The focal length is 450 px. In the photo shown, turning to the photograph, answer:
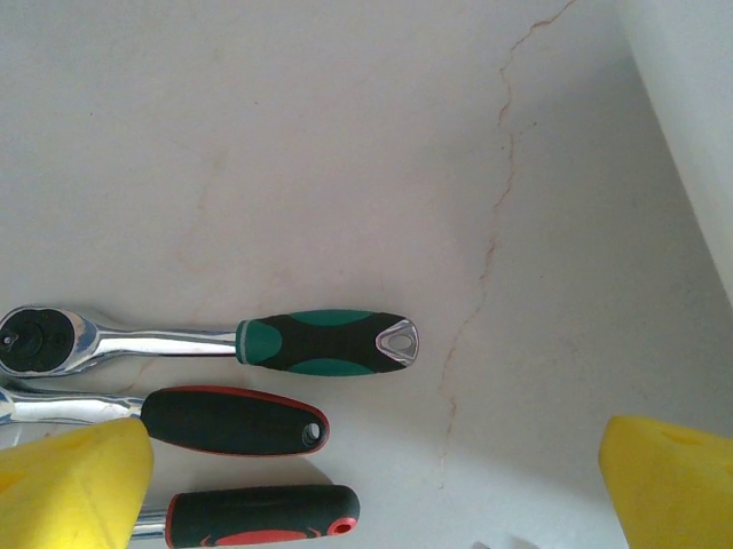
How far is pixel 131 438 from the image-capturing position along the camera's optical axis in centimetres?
8.7

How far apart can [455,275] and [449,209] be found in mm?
26

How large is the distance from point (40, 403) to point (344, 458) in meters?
0.113

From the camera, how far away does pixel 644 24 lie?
0.181 m

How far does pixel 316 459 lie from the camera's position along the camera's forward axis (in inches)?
6.77

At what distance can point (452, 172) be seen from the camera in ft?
0.590

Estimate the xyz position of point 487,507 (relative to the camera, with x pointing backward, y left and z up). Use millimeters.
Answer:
(-171, -46, -90)

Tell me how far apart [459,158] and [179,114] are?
0.374ft

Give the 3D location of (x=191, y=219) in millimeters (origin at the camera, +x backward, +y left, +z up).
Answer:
(-177, 69, 22)

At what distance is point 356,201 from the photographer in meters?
0.179

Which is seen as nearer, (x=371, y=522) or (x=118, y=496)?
(x=118, y=496)

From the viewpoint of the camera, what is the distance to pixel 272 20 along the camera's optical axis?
0.600ft

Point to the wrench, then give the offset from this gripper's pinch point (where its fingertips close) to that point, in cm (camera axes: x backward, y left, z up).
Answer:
[172, 340], offset (-7.5, 7.5, 1.0)

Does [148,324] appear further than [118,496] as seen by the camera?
Yes

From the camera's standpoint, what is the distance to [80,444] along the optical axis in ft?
0.259

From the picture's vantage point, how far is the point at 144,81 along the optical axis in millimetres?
181

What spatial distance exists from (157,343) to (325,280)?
0.220 ft
